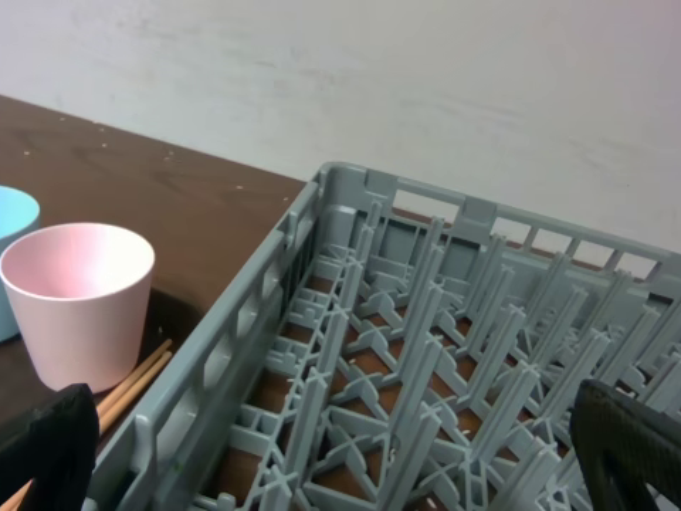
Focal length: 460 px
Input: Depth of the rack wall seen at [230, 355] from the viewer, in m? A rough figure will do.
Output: 0.25 m.
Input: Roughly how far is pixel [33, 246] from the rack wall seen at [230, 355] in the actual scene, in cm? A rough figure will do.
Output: 13 cm.
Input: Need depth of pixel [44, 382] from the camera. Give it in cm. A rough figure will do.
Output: 28 cm.
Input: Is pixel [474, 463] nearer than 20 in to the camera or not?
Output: Yes.
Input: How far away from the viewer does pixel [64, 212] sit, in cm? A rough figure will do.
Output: 45 cm.
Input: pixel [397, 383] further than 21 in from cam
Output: No.
